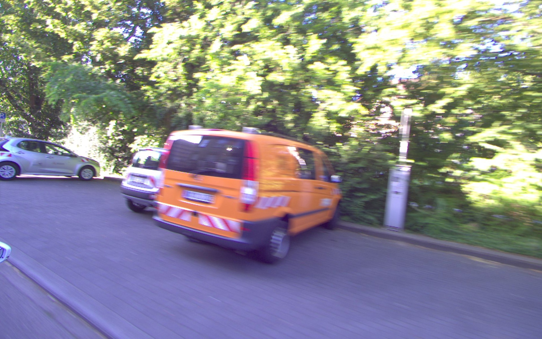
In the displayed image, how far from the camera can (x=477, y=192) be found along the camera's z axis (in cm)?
739

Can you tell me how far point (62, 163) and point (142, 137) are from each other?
10.5 ft

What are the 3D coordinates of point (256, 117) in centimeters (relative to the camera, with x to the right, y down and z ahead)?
(-54, -189, 925)

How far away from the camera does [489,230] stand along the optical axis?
7.21 metres

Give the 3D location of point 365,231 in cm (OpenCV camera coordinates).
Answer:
(237, 131, 704)

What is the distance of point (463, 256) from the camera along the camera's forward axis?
587cm

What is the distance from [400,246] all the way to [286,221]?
3.17 m

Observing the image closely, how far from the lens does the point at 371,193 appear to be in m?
8.07

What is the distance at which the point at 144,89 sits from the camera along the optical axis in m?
10.1

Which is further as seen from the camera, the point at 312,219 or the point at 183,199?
the point at 312,219

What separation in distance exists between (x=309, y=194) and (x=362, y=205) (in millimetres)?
3081

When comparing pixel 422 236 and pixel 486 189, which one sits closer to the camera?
pixel 422 236

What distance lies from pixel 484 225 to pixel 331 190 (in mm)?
4352

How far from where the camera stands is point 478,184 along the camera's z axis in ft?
24.0

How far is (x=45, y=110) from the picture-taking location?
2162 centimetres

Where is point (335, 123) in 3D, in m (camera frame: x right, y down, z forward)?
(1.89, -1.55, 8.33)

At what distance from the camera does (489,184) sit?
7115mm

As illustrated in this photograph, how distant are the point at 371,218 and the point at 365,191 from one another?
928 mm

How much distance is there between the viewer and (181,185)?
406 cm

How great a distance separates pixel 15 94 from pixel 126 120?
52.2ft

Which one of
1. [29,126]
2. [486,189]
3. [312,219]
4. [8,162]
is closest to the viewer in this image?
[312,219]

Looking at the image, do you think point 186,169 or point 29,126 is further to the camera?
point 29,126

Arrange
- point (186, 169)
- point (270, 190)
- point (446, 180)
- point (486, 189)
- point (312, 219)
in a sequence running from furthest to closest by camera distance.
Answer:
point (446, 180)
point (486, 189)
point (312, 219)
point (186, 169)
point (270, 190)
